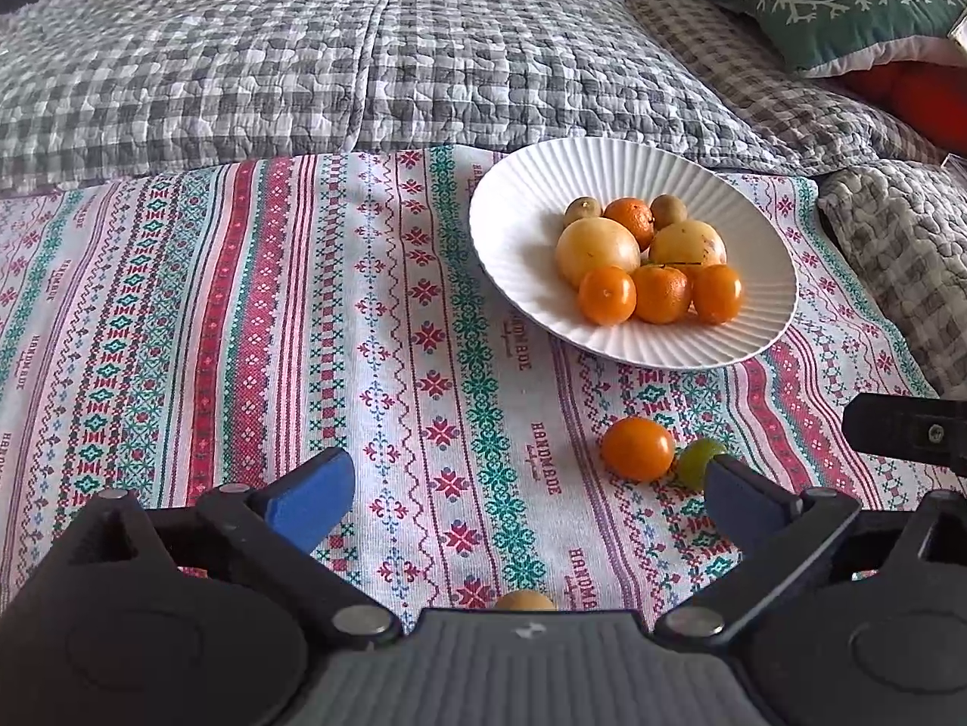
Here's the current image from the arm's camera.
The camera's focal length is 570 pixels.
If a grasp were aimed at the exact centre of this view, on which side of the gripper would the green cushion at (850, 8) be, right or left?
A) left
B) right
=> B)
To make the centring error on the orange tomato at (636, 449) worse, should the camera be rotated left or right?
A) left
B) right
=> A)
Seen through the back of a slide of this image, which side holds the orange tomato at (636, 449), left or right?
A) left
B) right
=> A)
